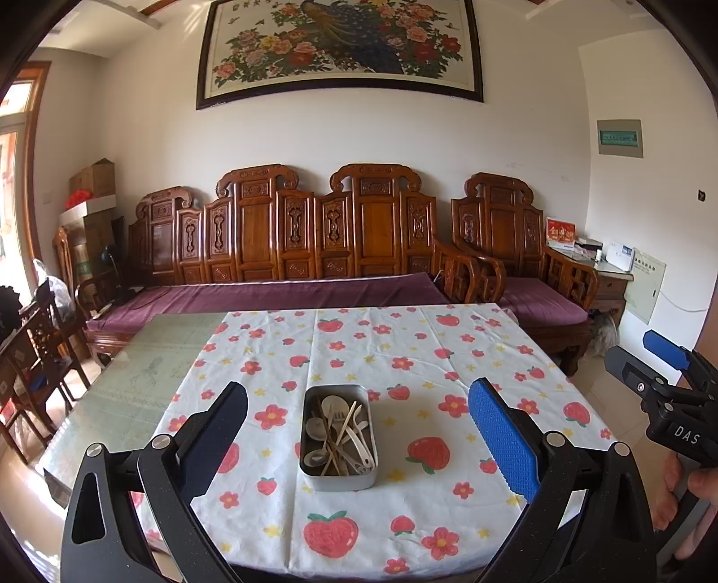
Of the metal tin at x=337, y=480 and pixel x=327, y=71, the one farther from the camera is pixel x=327, y=71.
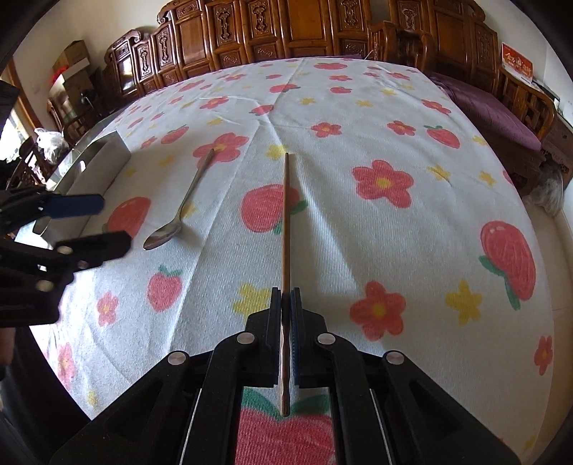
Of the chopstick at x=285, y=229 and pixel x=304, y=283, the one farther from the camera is the chopstick at x=285, y=229.
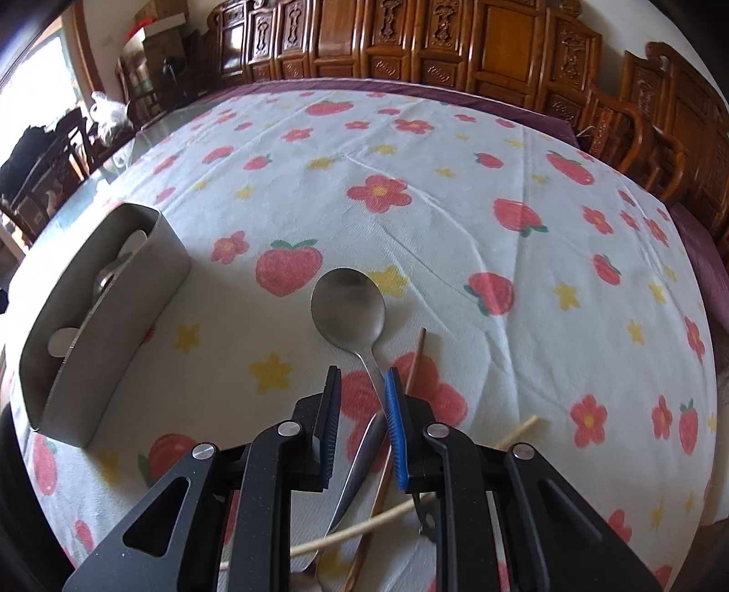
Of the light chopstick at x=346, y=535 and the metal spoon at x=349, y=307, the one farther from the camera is the metal spoon.
